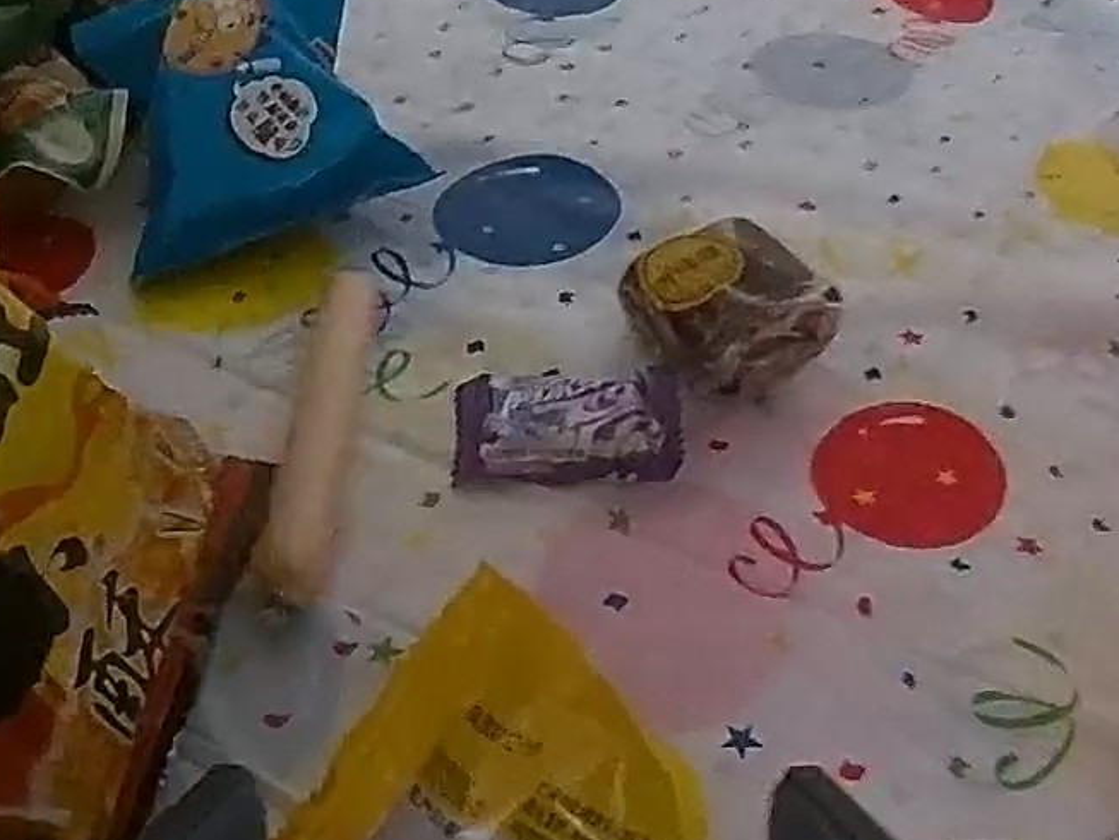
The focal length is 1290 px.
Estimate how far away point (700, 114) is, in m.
0.319
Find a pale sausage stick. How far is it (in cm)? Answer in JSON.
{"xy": [317, 443], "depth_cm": 21.3}
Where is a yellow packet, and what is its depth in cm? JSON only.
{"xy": [514, 803], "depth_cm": 14.5}
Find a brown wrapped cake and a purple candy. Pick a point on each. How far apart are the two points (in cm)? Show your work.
Brown wrapped cake: at (729, 306), depth ~ 22.6 cm
Purple candy: at (566, 429), depth ~ 22.2 cm
Difference in the image plane ~ 3.7 cm
Depth difference = 22.6 - 22.2 = 0.4 cm
Distance = sqrt(difference in the image plane**2 + depth difference**2) = sqrt(3.7**2 + 0.4**2) = 3.7 cm
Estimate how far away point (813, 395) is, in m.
0.244
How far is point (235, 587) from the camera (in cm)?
19.9
